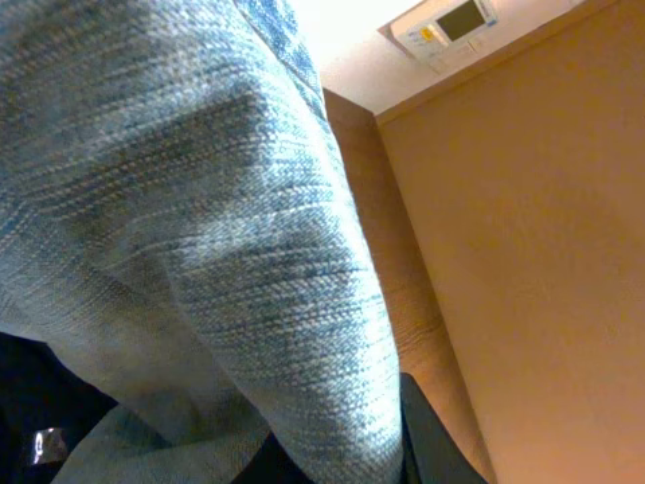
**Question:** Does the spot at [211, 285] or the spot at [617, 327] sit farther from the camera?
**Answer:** Probably the spot at [617, 327].

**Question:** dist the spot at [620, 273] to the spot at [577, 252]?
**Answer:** Around 7 cm.

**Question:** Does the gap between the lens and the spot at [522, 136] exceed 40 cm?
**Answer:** yes

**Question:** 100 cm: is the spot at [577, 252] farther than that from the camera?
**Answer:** no

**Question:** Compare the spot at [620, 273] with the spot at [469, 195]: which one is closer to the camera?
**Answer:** the spot at [620, 273]

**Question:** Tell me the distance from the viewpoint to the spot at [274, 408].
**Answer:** It's roughly 7 cm from the lens.

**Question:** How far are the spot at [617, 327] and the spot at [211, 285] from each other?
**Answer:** I'd say 75 cm.

